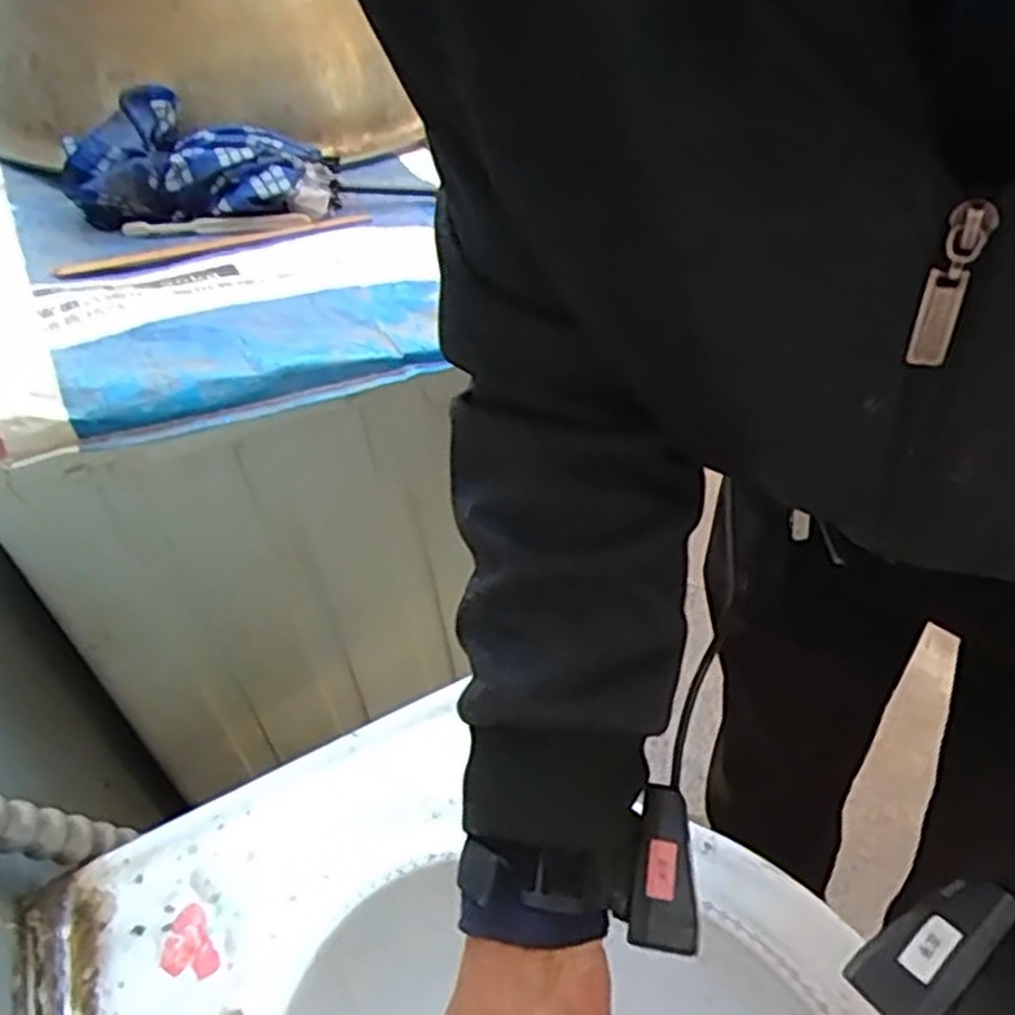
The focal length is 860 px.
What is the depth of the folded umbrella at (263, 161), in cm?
78.3
